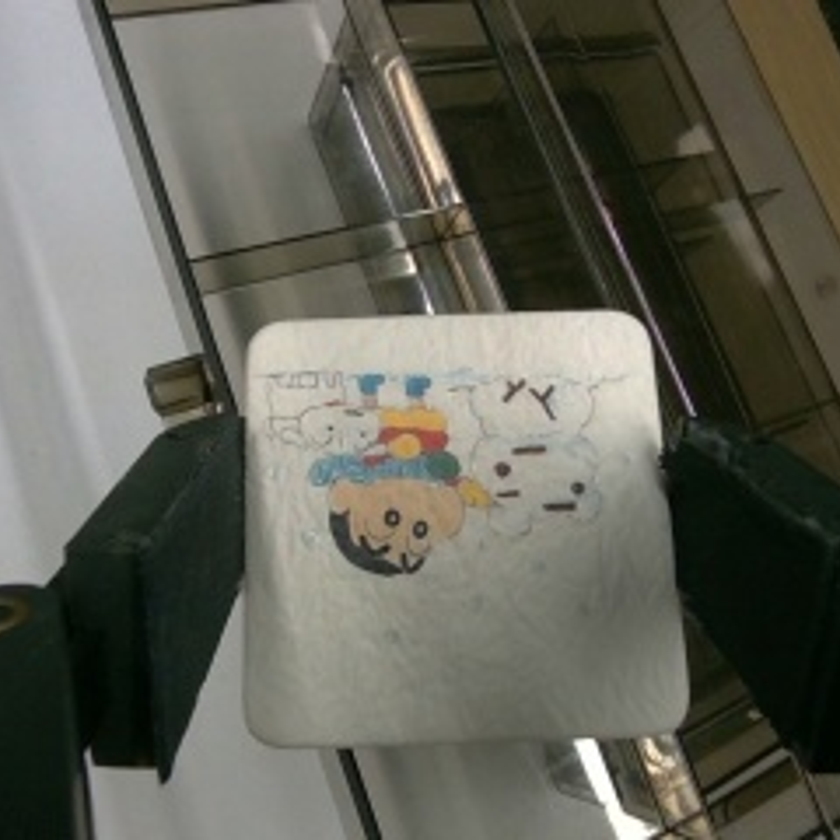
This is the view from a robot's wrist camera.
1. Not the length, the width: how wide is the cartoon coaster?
50 millimetres.
